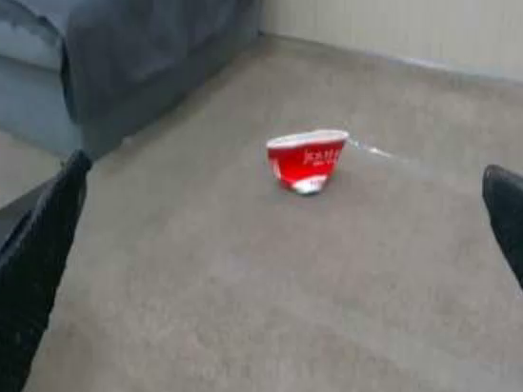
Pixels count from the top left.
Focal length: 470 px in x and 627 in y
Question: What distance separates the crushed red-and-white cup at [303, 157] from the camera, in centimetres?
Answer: 89.2 cm

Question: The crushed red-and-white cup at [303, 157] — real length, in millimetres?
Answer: 129 mm

